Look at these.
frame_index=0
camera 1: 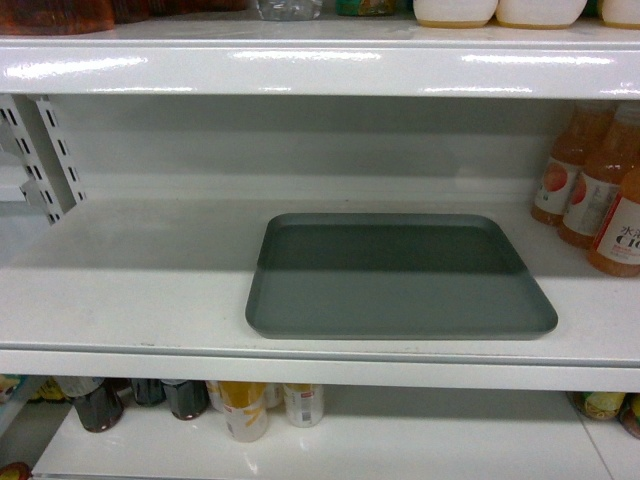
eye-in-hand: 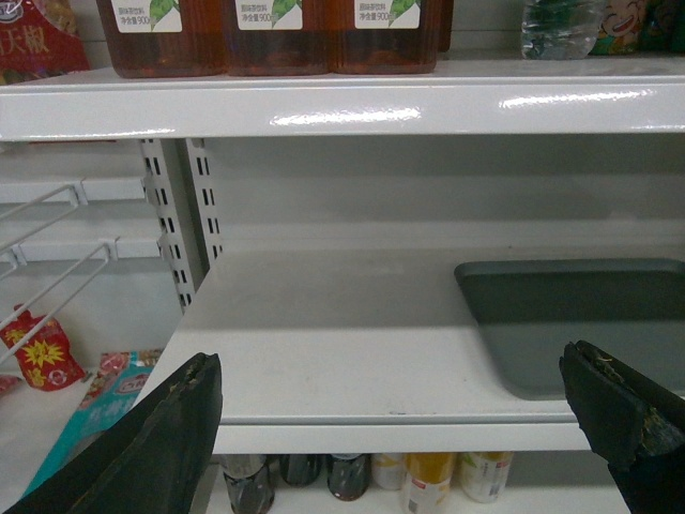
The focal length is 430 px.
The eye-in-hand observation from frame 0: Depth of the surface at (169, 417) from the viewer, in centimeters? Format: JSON {"result_cm": 7.8}
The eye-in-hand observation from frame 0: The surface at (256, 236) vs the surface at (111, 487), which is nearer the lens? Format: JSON {"result": "surface at (111, 487)"}
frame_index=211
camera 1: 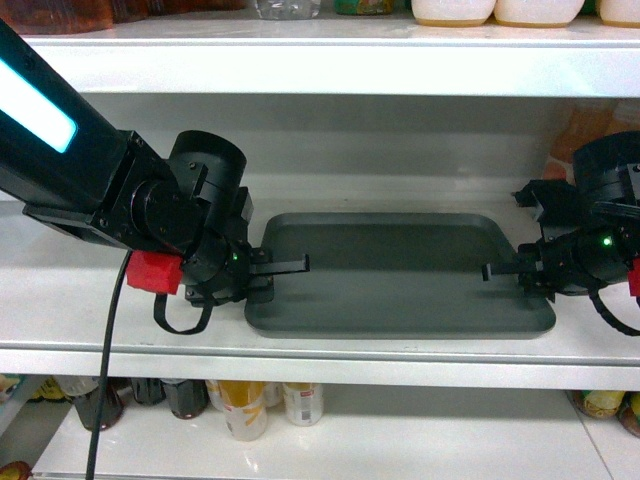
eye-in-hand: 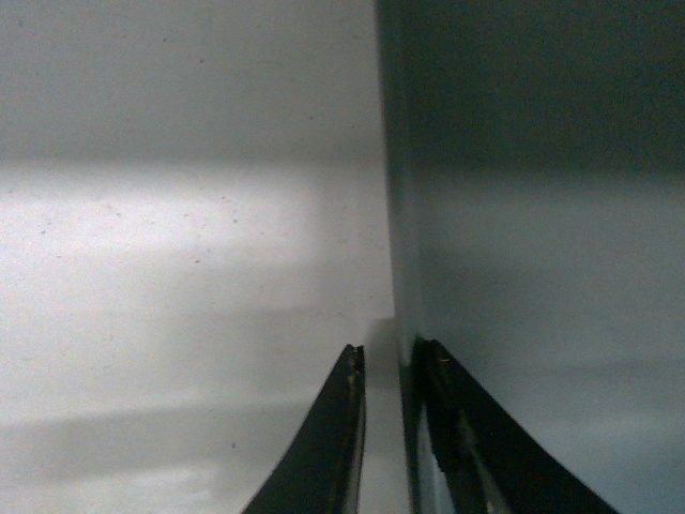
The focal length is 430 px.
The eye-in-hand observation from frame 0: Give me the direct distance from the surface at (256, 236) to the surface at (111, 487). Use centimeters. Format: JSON {"result_cm": 62.8}
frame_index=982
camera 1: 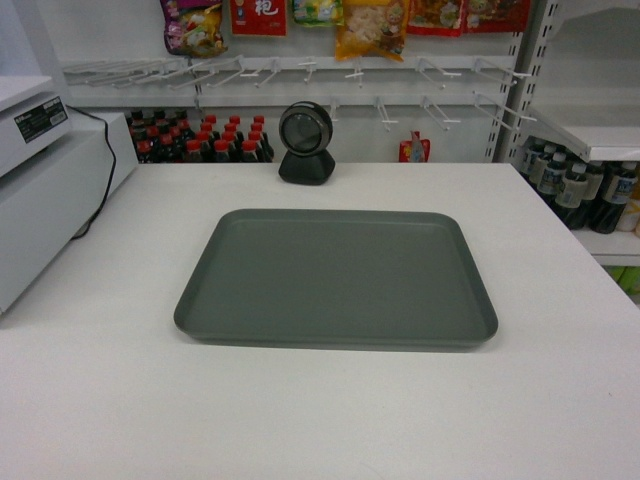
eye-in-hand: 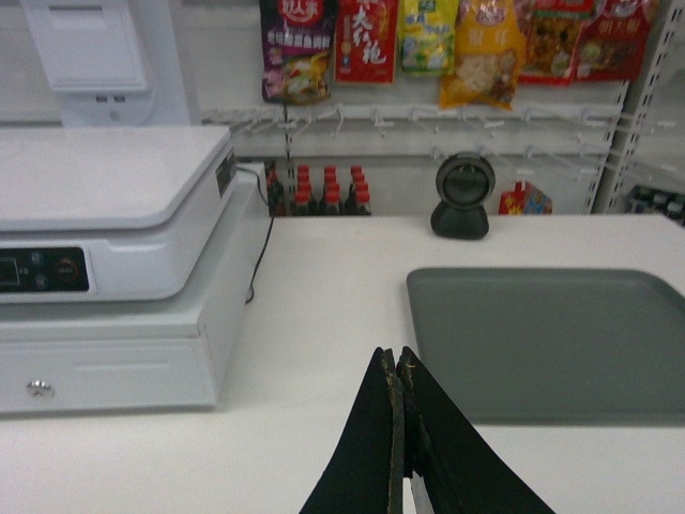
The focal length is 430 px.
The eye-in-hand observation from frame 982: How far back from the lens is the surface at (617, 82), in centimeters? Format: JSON {"result_cm": 110.1}
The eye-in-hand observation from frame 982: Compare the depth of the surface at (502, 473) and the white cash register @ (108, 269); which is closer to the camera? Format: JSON {"result": "surface at (502, 473)"}
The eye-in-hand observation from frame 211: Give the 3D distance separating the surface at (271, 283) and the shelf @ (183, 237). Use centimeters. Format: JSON {"result_cm": 2.5}
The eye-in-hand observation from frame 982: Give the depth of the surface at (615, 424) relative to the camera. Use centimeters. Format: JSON {"result_cm": 39.0}
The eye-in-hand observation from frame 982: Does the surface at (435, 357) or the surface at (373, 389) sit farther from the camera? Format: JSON {"result": "surface at (435, 357)"}
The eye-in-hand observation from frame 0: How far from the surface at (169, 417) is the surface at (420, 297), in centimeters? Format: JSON {"result_cm": 51.2}
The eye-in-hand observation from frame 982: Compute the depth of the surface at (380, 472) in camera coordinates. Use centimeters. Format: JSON {"result_cm": 6.5}
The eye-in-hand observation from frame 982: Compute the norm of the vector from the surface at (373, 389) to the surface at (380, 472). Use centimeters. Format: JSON {"result_cm": 1.9}
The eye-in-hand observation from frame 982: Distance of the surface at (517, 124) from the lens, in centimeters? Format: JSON {"result_cm": 113.7}
